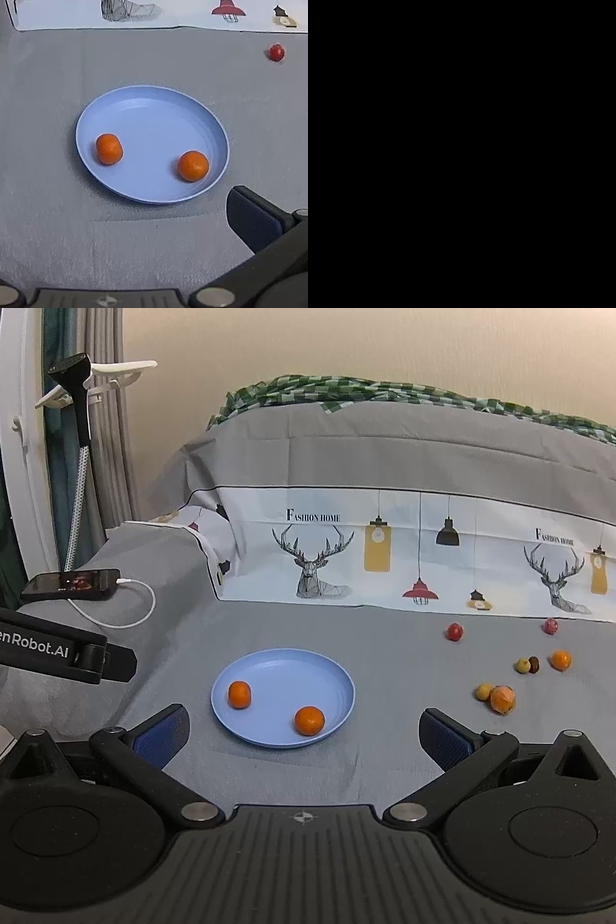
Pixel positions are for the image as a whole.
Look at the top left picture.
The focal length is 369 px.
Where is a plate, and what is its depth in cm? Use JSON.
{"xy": [151, 106], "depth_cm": 52.1}
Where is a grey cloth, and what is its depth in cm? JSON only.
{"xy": [32, 116], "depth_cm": 50.8}
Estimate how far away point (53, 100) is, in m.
0.53
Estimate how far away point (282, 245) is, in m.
0.08
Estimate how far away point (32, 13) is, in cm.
69.0
